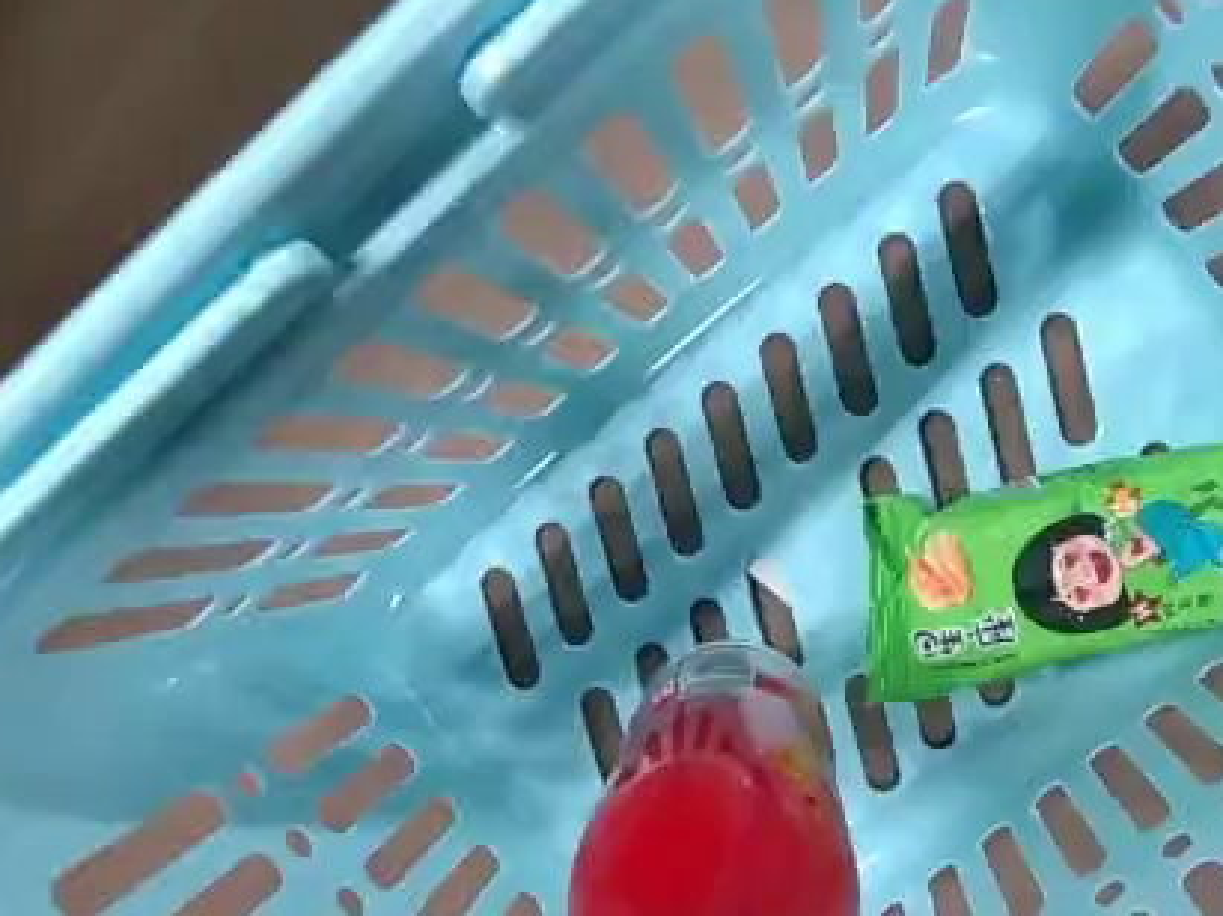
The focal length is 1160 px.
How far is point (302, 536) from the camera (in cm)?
26.3
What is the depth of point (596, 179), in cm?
20.5
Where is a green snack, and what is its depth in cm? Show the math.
Pixel: (1114, 554)
Edges: (1071, 471), (1105, 649)
Apparent size = √((1105 − 1071)² + (649 − 471)²) = 181 px
Physical size ≈ 4.9 cm
Depth = focal length × physical size / apparent size = 1160 × 4.9 / 181 = 31.4 cm
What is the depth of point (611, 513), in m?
0.346
